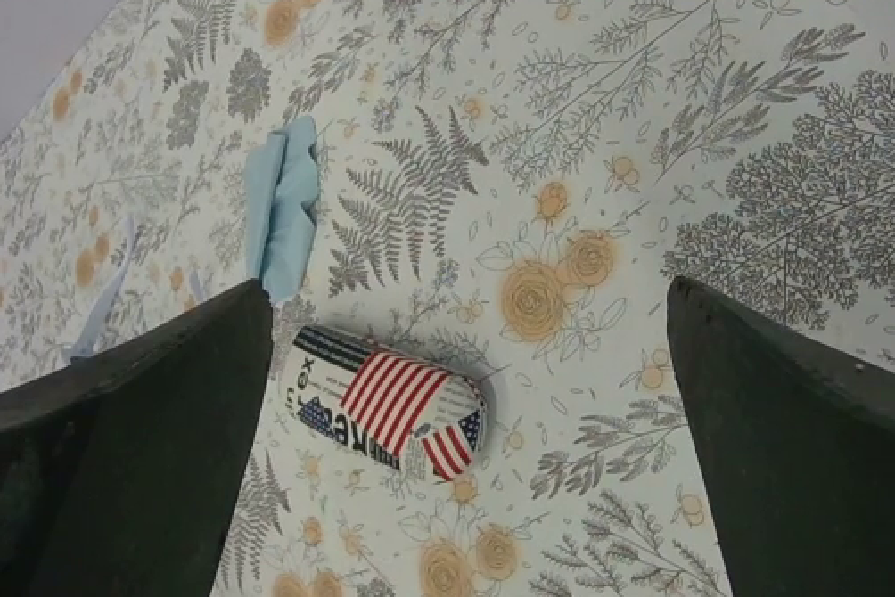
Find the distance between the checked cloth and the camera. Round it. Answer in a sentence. I can't see the checked cloth here.
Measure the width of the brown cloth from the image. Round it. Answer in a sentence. There isn't a brown cloth in this view.
